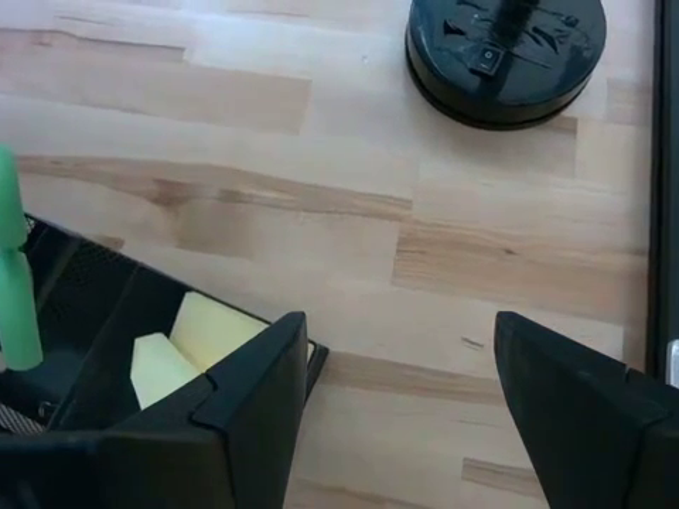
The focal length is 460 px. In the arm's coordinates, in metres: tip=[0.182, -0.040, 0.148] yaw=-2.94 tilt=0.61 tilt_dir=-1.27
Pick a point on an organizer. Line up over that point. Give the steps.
Organizer: at (3, 382)
Where the gripper would land: (406, 352)
Error right in the image ≈ -0.237 m
Error up in the image ≈ -0.019 m
Image right, in the arm's axes = (cos(yaw), sin(yaw)) = (cos(-2.94), sin(-2.94)) = (-0.980, -0.200)
Image up, in the arm's axes = (-sin(yaw), cos(yaw)) = (0.200, -0.980)
Move = error right · image right + error up · image up = -0.237 · (-0.980, -0.200) + (-0.019) · (0.200, -0.980) = (0.228, 0.066) m
Target = tip + move = (0.182, -0.040) + (0.228, 0.066) = (0.410, 0.026) m
Length of the move = √(0.228² + 0.066²) = 0.237 m
Already lined up (within 0.02 m)? 0.237 ≥ 0.02, so no
